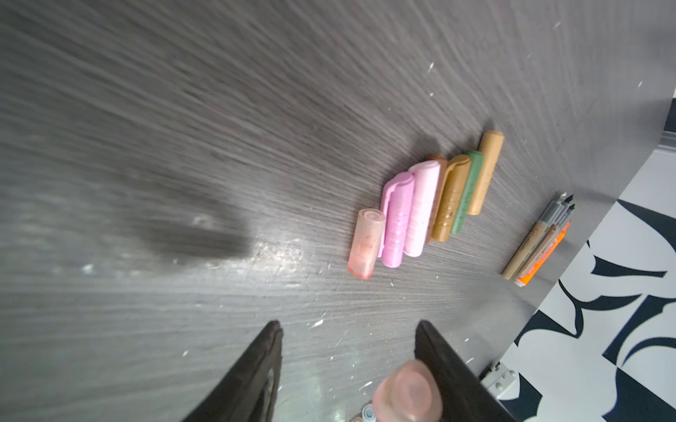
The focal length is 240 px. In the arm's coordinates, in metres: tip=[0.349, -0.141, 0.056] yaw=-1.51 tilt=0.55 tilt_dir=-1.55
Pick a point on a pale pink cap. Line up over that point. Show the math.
Pale pink cap: pixel (369, 229)
Where the gripper would land: (301, 267)
Error right in the image: about 0.035 m
Error up in the image: about 0.019 m
Image right, in the arm's axes = (cos(yaw), sin(yaw)) = (cos(-1.51), sin(-1.51)) = (0.061, -0.998)
Image up, in the arm's axes = (-sin(yaw), cos(yaw)) = (0.998, 0.061)
Move = error right * image right + error up * image up = 0.035 * (0.061, -0.998) + 0.019 * (0.998, 0.061) = (0.021, -0.034) m
Target = tip + move = (0.349, -0.141) + (0.021, -0.034) = (0.370, -0.175) m
Length of the move = sqrt(0.021^2 + (-0.034)^2) = 0.040 m
Lined up already (within 0.02 m)? 0.040 >= 0.02, so no
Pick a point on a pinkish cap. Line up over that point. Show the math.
Pinkish cap: pixel (426, 170)
Where the gripper would land: (301, 267)
Error right in the image: about 0.067 m
Error up in the image: about 0.044 m
Image right, in the arm's axes = (cos(yaw), sin(yaw)) = (cos(-1.51), sin(-1.51)) = (0.061, -0.998)
Image up, in the arm's axes = (-sin(yaw), cos(yaw)) = (0.998, 0.061)
Move = error right * image right + error up * image up = 0.067 * (0.061, -0.998) + 0.044 * (0.998, 0.061) = (0.048, -0.064) m
Target = tip + move = (0.349, -0.141) + (0.048, -0.064) = (0.397, -0.205) m
Length of the move = sqrt(0.048^2 + (-0.064)^2) = 0.080 m
Lined up already (within 0.02 m)? 0.080 >= 0.02, so no
